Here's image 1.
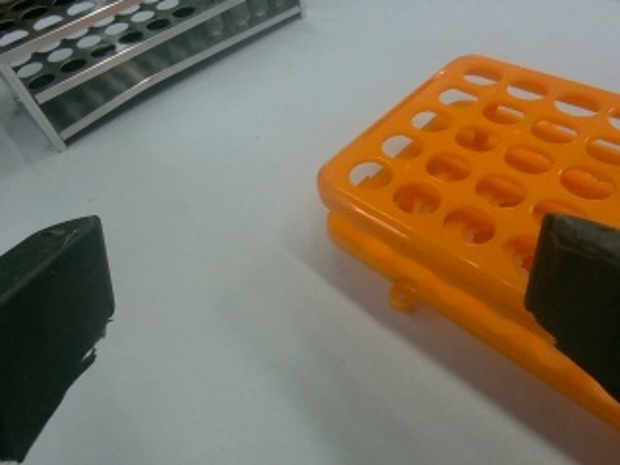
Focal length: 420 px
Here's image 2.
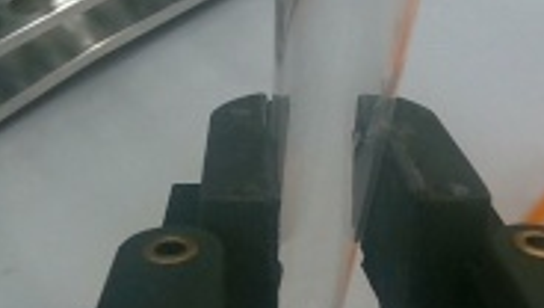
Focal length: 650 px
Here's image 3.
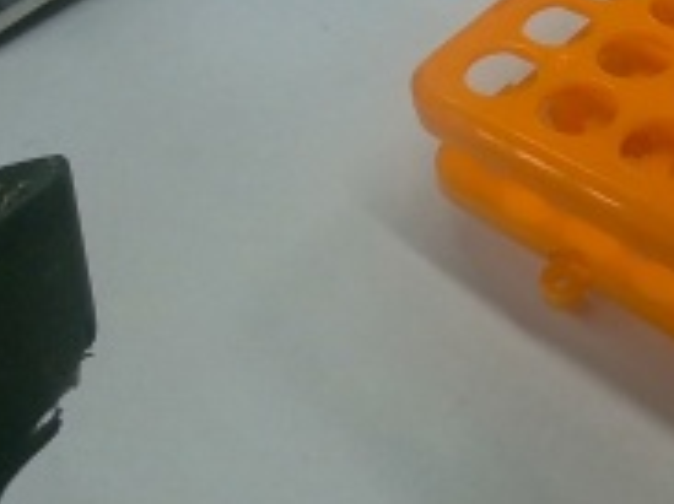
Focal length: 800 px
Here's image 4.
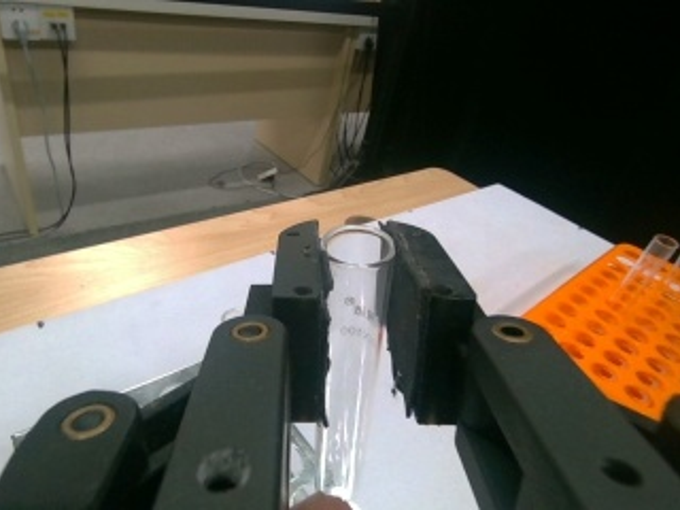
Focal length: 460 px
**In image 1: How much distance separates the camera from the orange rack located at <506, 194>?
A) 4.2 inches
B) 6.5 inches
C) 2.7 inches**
B)

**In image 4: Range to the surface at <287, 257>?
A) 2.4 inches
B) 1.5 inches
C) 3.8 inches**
C)

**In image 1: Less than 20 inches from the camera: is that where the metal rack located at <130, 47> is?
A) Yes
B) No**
A)

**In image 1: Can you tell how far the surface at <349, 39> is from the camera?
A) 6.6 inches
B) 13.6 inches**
B)

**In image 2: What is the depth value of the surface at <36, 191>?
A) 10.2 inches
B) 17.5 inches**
A)

